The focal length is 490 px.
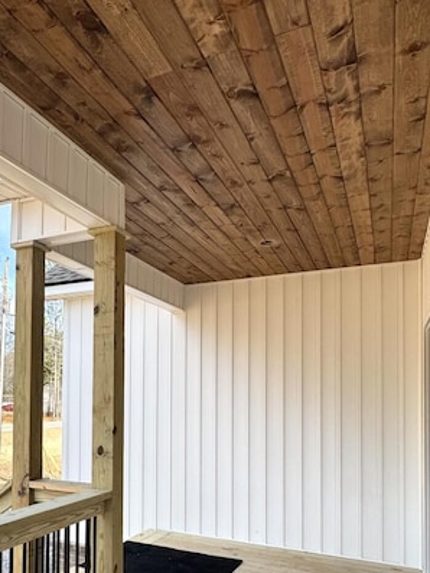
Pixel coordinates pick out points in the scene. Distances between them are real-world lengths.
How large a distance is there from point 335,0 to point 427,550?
12.5 ft

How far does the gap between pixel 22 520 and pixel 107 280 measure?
1460 mm

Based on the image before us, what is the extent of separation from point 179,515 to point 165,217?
3.37 metres

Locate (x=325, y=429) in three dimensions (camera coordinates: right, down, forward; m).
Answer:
(1.05, 1.46, 4.91)

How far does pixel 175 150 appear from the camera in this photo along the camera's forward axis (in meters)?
2.74

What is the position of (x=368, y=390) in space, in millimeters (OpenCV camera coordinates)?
(1416, 1057, 4920)

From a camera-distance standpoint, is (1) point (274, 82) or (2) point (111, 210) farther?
(2) point (111, 210)

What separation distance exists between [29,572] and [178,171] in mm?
2428

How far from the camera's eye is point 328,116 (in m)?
2.56

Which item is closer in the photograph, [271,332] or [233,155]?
[233,155]

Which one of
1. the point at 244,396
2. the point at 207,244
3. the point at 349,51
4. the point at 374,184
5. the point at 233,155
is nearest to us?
the point at 349,51

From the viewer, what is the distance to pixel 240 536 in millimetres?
4863

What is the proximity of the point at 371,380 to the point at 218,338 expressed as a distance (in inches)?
61.7

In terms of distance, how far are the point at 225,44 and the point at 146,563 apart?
3.95 metres

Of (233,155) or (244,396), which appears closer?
(233,155)

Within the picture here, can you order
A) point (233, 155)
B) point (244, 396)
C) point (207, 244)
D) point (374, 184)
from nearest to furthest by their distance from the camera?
1. point (233, 155)
2. point (374, 184)
3. point (207, 244)
4. point (244, 396)

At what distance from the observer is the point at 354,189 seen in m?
3.41

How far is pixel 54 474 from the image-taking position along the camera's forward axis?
19.0 feet

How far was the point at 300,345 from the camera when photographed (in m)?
5.19

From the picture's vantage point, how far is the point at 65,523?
2.18 meters

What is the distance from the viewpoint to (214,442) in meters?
5.20

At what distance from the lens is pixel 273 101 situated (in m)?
2.40

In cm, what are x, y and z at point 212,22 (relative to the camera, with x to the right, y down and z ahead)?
(-4, -85, 189)
